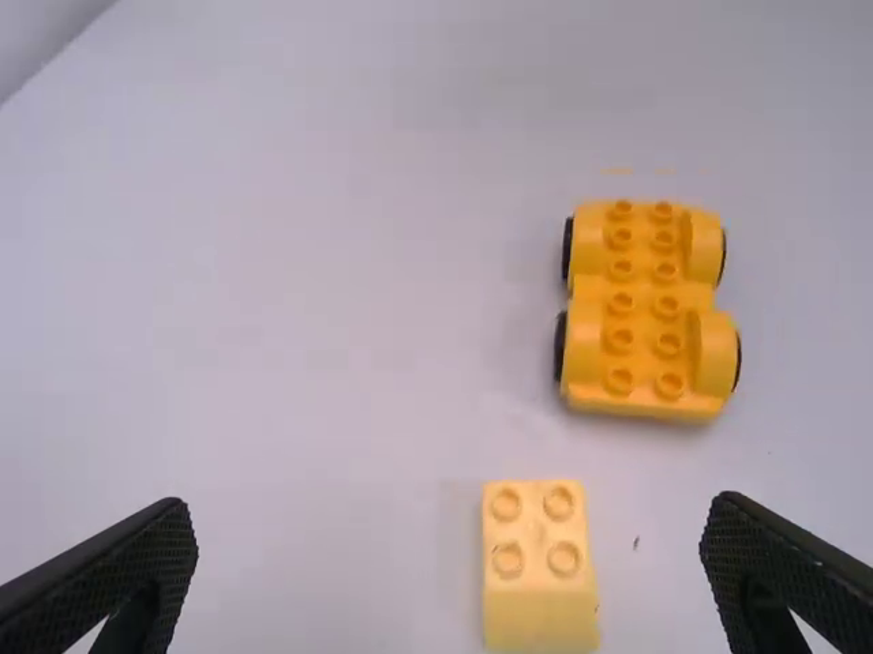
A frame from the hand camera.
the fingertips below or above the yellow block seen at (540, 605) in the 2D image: above
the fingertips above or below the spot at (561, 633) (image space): above
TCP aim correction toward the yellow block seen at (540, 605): 3 cm right, 6 cm down
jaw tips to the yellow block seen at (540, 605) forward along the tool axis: 3 cm
